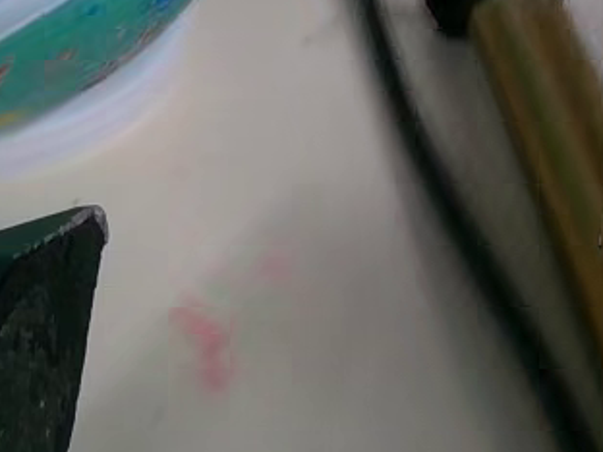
Looking at this photo, is the spot at (x=169, y=2) farther from the camera than the spot at (x=565, y=128)? Return a boolean.
False

What is the distance between the camera and the spot at (x=49, y=111)?
17.6 centimeters.

is the spot at (x=366, y=145) further away than 40 centimeters from cam
Return a boolean.
False

What's the camera's distance to the spot at (x=339, y=226)?
17.5 centimeters.

What's the z-distance of the spot at (x=509, y=339) from the camera?
16.6 centimeters.

How distant is the spot at (x=49, y=111) from the spot at (x=567, y=184)?
12.5 centimeters.

How far back from the lens is the spot at (x=567, y=184)?
18.4 centimeters.

